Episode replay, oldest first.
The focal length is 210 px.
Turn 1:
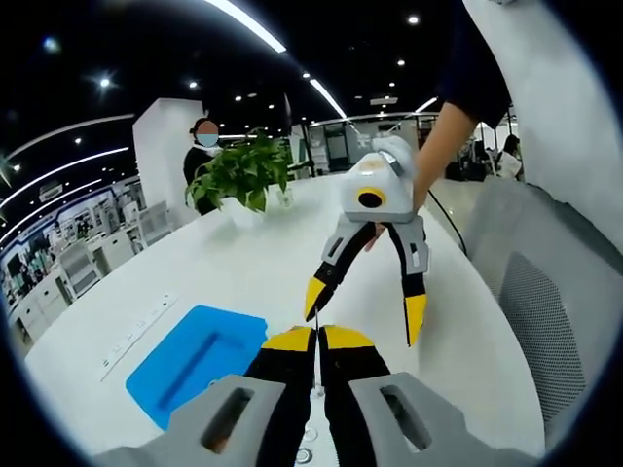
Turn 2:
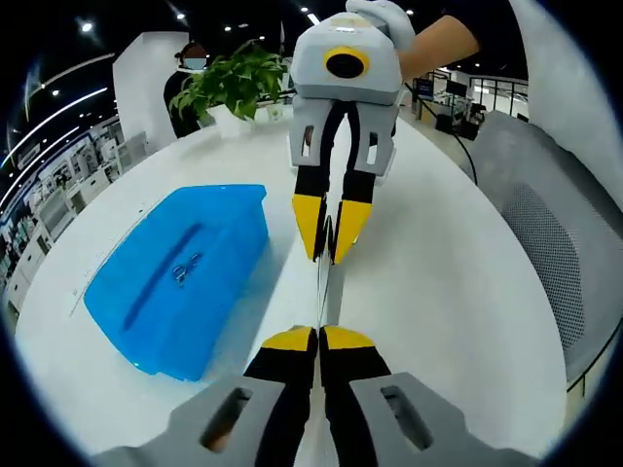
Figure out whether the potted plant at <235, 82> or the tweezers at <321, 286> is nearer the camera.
the tweezers
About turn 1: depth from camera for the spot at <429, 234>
43.3cm
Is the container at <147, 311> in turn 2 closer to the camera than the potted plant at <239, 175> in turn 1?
yep
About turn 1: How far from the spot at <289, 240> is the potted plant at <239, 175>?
26.6cm
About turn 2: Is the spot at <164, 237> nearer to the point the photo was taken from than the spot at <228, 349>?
nope
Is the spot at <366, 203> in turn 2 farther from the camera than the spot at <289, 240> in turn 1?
nope
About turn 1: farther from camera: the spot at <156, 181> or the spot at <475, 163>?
the spot at <475, 163>
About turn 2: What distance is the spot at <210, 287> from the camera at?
11.4cm
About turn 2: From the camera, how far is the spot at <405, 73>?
14.9cm
